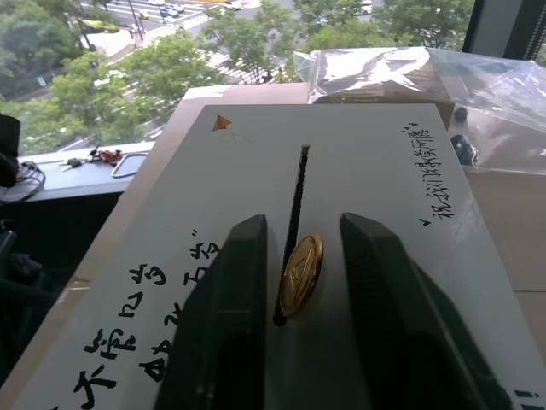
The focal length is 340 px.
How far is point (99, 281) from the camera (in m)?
0.102
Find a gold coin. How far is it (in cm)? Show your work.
Location: (300, 277)
Endpoints: (284, 316), (317, 234)
Size in pixels = sqrt((317 - 284)^2 + (316 - 234)^2) = 88 px
True size: about 2.3 cm
Depth = focal length * true size / size in pixels = 340 * 2.3 / 88 = 8.9 cm
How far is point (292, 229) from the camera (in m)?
0.113
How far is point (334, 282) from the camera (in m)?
0.091
